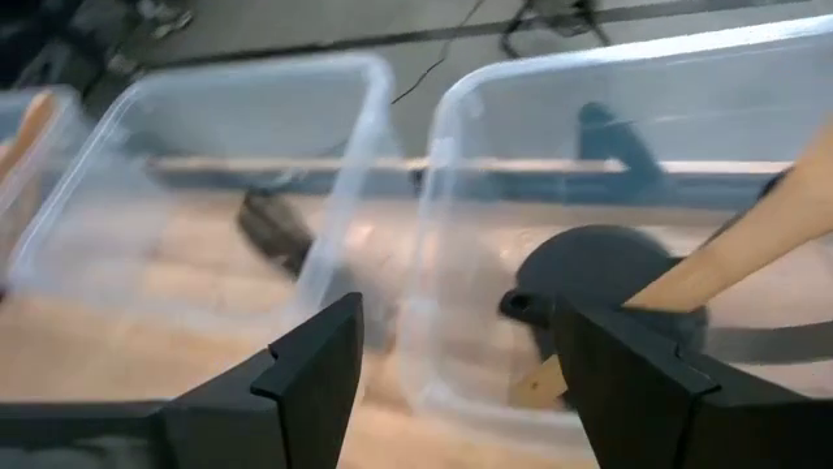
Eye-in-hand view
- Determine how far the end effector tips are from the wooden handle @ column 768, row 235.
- 18.0 cm
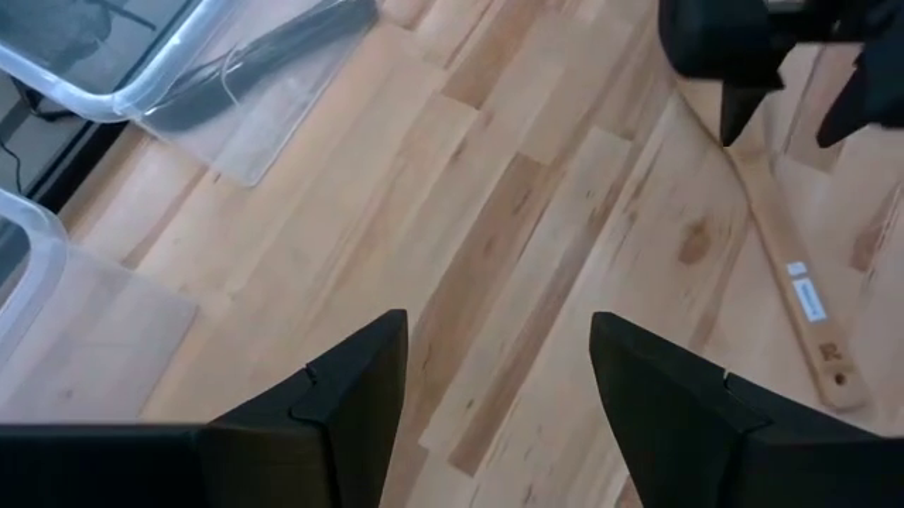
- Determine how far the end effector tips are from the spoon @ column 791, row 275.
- 31.7 cm
